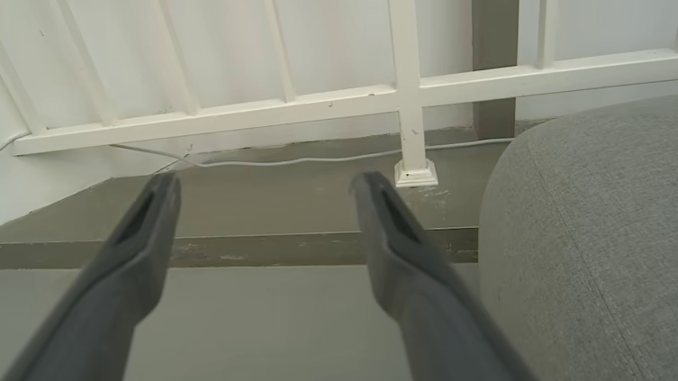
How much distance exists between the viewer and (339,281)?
2.507 ft

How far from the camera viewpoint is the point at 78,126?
2.813ft

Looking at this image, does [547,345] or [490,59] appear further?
[490,59]

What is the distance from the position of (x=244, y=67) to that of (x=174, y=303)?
21.37 inches

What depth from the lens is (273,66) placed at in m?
0.981

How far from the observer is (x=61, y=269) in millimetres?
874

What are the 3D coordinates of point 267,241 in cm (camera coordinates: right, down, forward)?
(-12.4, 9.1, 77.6)

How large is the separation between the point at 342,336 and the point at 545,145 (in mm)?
394

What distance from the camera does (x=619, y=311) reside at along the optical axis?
287 mm

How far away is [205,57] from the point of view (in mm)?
977

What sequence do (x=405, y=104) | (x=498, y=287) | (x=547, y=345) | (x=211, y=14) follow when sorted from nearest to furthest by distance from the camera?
(x=547, y=345) → (x=498, y=287) → (x=405, y=104) → (x=211, y=14)

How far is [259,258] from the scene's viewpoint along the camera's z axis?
0.799 metres

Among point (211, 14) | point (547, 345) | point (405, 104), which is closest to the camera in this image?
point (547, 345)

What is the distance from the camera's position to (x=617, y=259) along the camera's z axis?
0.311 m

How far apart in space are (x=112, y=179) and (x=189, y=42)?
1.324 ft

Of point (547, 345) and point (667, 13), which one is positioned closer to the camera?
point (547, 345)

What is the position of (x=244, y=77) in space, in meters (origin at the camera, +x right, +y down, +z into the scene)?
(-0.218, -0.266, 1.000)

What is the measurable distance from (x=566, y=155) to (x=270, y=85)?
0.720 metres

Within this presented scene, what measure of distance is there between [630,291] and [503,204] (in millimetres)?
167

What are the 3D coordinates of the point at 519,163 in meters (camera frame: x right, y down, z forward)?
(0.165, -0.026, 0.448)

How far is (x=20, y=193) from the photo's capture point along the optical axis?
91.6cm

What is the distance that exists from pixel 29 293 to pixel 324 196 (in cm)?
64.4
